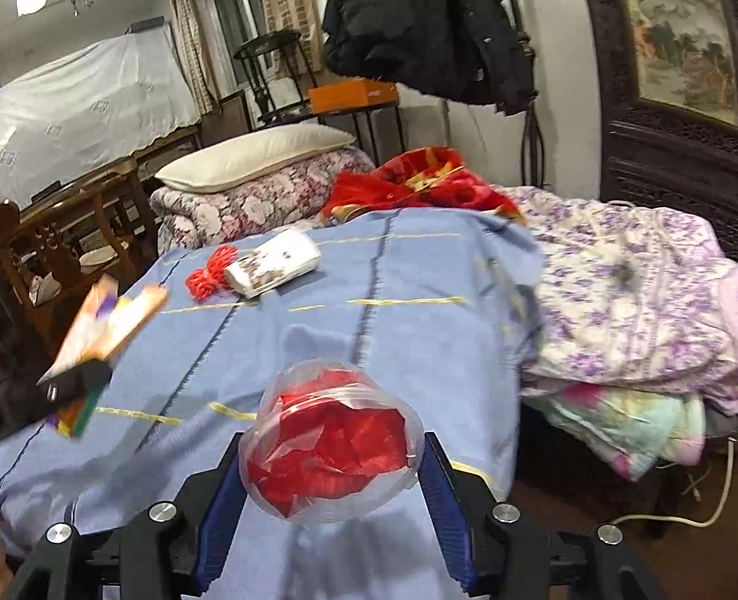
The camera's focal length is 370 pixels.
the point at column 191, row 44 camera distance:
221 centimetres
deeper of the point at column 49, row 211 and the point at column 466, row 344:
the point at column 49, row 211
depth of the point at column 74, row 150:
215 centimetres
more distant: the point at column 212, row 591 or the point at column 266, row 484:
the point at column 212, row 591
the point at column 176, row 88 z distance from camera:
263 centimetres
